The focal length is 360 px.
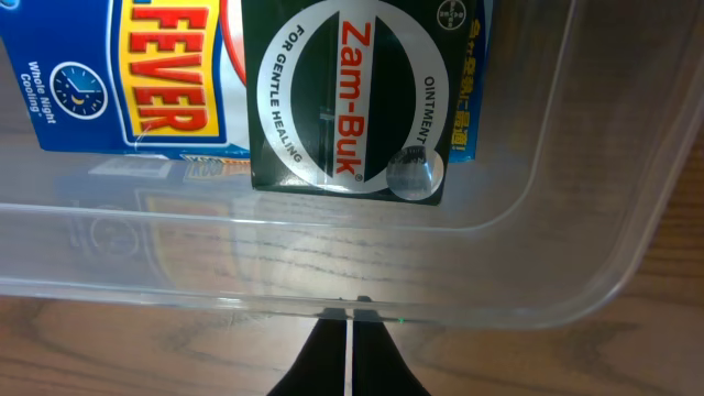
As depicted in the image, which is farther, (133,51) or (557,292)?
(557,292)

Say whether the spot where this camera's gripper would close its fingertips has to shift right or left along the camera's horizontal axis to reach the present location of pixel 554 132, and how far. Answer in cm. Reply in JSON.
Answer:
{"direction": "right", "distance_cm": 9.0}

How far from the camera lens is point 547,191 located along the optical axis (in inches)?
6.49

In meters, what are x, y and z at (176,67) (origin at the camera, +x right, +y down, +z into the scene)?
(-0.062, -0.047, 0.129)

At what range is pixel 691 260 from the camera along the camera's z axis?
17.2cm

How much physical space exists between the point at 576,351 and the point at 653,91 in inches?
5.42

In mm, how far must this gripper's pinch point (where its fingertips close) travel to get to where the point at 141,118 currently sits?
112

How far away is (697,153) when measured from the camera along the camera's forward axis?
15.5 cm

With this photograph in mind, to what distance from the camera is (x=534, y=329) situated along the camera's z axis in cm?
19.1

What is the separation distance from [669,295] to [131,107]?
0.867 feet

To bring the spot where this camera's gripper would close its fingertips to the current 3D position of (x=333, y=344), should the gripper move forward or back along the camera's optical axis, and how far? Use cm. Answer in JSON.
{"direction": "back", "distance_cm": 2.6}

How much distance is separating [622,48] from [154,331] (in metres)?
0.276

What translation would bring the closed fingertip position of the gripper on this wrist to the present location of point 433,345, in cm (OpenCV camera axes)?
(4.8, 4.9, 10.4)

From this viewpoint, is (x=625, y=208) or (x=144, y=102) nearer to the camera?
(x=144, y=102)

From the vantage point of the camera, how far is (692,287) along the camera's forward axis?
0.177 m

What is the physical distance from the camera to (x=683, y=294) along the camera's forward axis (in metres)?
0.179

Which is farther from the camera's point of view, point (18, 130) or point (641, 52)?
point (18, 130)

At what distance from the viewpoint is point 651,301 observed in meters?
0.182

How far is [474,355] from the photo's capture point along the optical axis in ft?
0.658

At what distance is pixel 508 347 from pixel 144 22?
0.227 m

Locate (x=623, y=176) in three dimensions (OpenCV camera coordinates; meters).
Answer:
(0.124, -0.009, 0.160)

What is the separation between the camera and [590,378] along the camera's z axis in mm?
200

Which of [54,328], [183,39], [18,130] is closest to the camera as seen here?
[183,39]

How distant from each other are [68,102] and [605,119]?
21.9cm

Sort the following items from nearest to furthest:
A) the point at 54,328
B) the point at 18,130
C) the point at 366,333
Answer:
the point at 366,333 < the point at 18,130 < the point at 54,328

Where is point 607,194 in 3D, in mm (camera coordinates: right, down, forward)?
(120, -1, 164)

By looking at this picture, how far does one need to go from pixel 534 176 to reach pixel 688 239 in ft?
0.270
